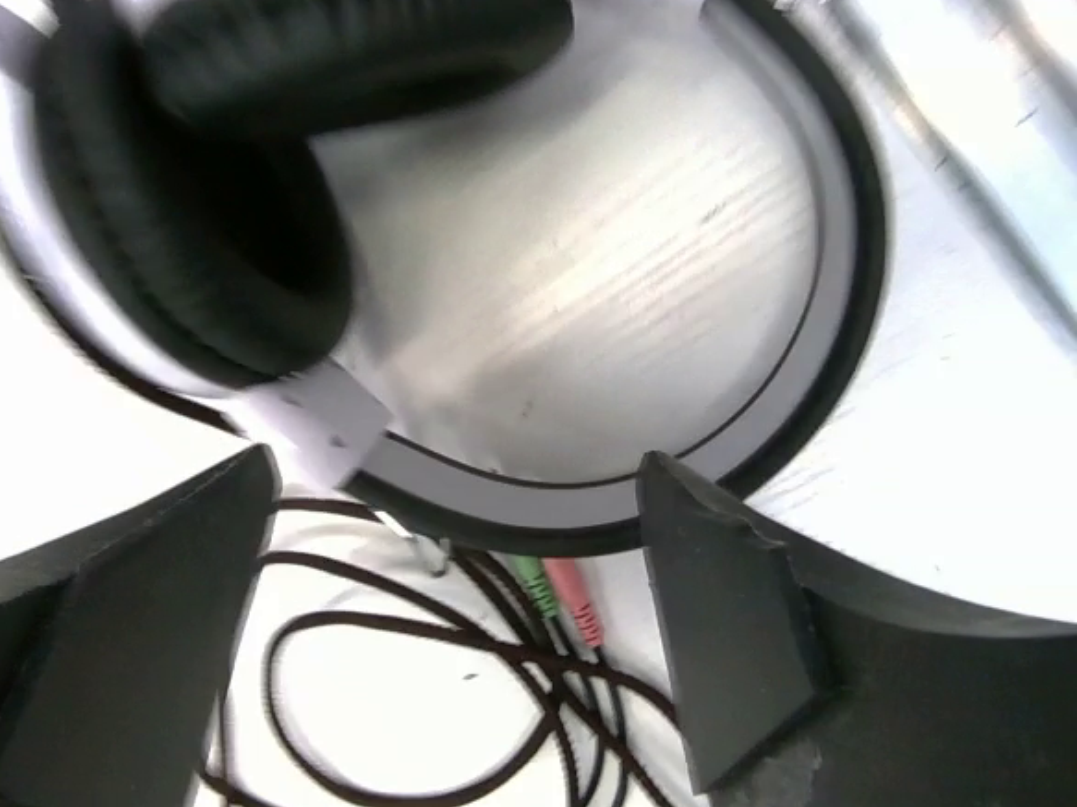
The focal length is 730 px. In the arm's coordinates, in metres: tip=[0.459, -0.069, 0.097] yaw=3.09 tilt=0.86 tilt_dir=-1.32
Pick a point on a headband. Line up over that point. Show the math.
Headband: pixel (826, 248)
Going straight down, the gripper lands at: (548, 425)
Gap right in the image ≈ 0.075 m
Gap up in the image ≈ 0.051 m
Image right, in the arm's axes = (cos(yaw), sin(yaw)) = (cos(3.09), sin(3.09)) = (-0.999, 0.052)
Image up, in the arm's axes = (-sin(yaw), cos(yaw)) = (-0.052, -0.999)
Move = gap right × image right + gap up × image up = 0.075 × (-0.999, 0.052) + 0.051 × (-0.052, -0.999) = (-0.078, -0.047) m
Goal = tip + move = (0.459, -0.069) + (-0.078, -0.047) = (0.381, -0.116) m
Distance to move = √((-0.078)² + (-0.047)²) = 0.091 m
Already lined up (within 0.02 m)? 0.091 ≥ 0.02, so no
